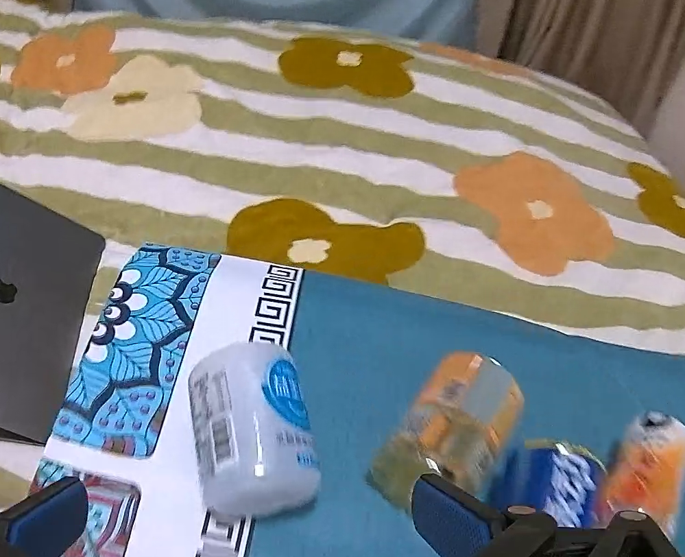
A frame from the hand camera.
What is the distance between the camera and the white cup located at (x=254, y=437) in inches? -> 8.8 inches
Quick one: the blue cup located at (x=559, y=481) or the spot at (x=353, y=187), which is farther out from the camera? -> the spot at (x=353, y=187)
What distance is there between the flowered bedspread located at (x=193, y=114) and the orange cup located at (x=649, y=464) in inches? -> 31.6 inches
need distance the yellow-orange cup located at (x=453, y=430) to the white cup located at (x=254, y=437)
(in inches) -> 3.9 inches
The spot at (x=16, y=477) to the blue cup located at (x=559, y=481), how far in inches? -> 19.8 inches
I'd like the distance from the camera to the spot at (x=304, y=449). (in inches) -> 9.2 inches
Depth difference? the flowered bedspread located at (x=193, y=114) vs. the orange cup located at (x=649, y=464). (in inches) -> 21.8 inches
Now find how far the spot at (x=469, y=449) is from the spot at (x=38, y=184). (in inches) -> 28.6 inches
